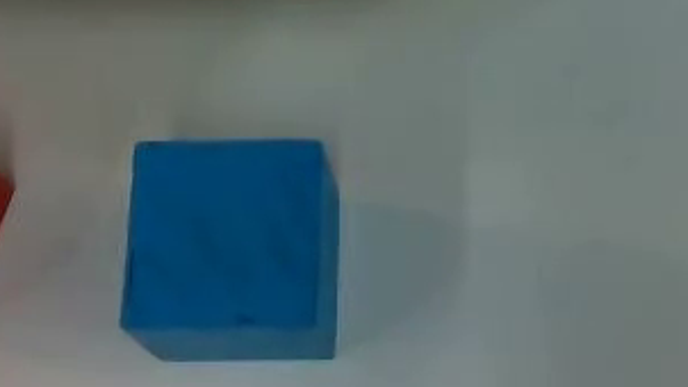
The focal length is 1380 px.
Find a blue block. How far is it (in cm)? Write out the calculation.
Location: (231, 219)
Edge pixels: (230, 142), (230, 358)
Apparent size = 358 - 142 = 216 px
Actual size: about 5.9 cm
Depth = focal length * actual size / apparent size = 1380 * 5.9 / 216 = 37.7 cm
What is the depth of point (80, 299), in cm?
39.6
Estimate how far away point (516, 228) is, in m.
0.399
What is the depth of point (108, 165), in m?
0.410
